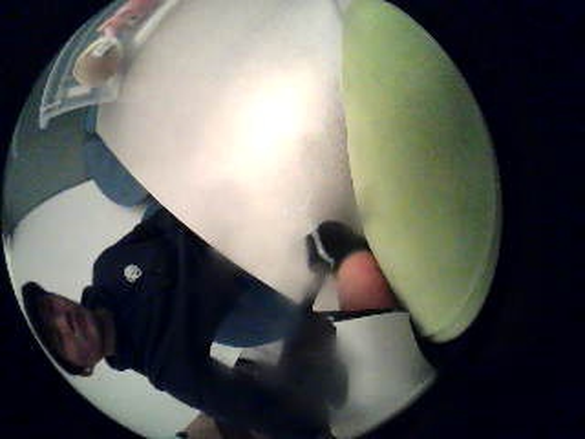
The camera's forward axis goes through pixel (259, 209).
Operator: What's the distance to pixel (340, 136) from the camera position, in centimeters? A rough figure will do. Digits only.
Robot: 8
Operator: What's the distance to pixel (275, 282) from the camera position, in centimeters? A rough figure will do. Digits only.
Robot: 13
